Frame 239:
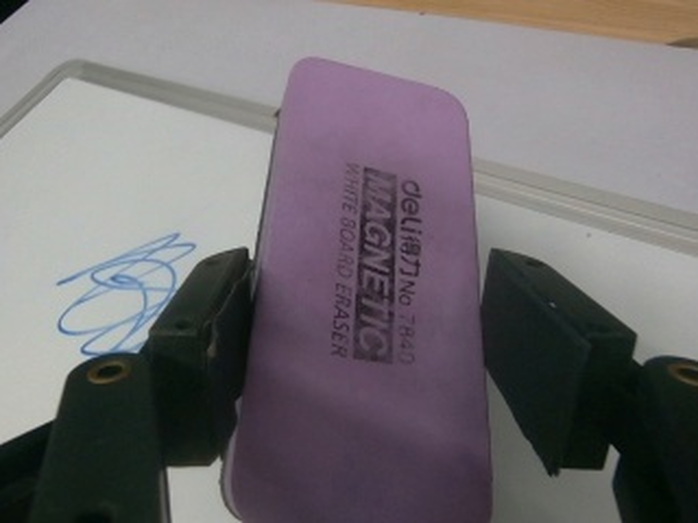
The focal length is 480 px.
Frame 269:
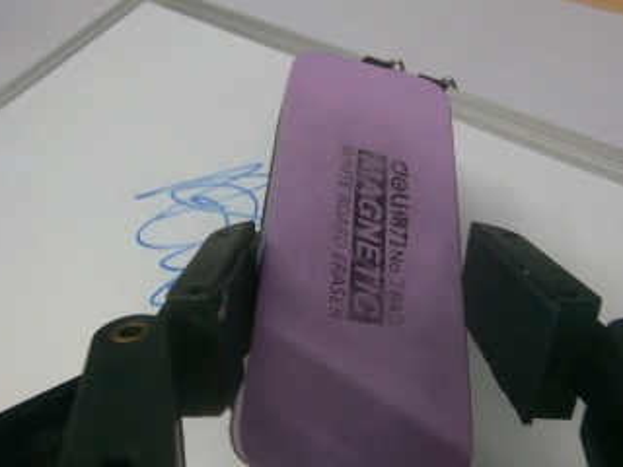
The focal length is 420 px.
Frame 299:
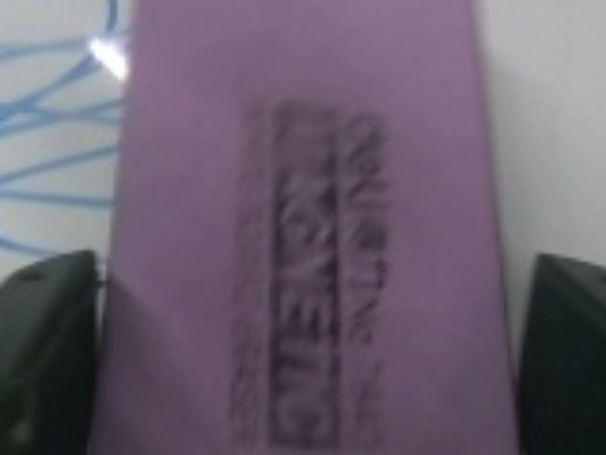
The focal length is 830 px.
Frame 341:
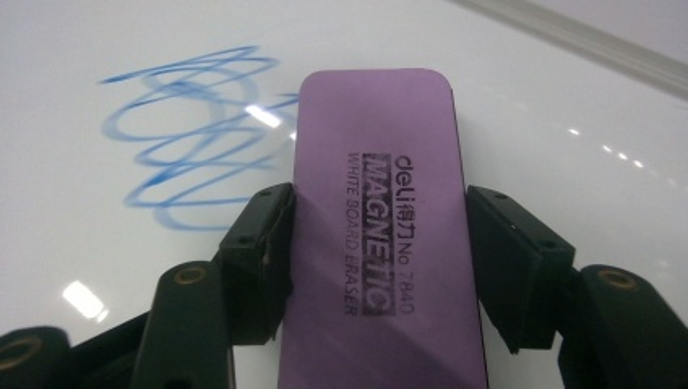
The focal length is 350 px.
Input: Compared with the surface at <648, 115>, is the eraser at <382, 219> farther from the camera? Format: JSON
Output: {"result": false}
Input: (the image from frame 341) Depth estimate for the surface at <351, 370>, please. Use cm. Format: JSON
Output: {"result_cm": 7.7}
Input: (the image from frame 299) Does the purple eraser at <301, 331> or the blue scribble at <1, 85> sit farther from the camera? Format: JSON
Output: {"result": "blue scribble"}
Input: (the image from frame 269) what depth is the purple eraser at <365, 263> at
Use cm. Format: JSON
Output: {"result_cm": 9.0}
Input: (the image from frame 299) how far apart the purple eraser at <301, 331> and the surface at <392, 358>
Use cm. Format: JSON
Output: {"result_cm": 1.0}
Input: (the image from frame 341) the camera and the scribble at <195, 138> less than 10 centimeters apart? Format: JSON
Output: {"result": false}
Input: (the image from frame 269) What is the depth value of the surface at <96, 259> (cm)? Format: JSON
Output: {"result_cm": 20.5}
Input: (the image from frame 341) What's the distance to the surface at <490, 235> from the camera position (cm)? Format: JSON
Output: {"result_cm": 7.9}
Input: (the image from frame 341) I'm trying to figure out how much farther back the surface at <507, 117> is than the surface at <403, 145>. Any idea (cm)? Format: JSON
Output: {"result_cm": 4.8}
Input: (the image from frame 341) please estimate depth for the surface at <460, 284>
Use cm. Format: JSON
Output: {"result_cm": 8.3}
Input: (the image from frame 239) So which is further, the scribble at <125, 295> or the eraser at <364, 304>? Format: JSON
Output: {"result": "scribble"}
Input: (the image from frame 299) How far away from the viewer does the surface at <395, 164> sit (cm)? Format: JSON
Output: {"result_cm": 9.3}
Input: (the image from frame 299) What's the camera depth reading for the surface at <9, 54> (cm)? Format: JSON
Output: {"result_cm": 14.9}
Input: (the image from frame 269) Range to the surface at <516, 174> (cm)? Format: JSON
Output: {"result_cm": 18.6}
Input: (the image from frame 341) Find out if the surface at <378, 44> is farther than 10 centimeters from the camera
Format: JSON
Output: {"result": true}
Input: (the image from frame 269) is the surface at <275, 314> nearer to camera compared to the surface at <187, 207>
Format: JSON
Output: {"result": true}
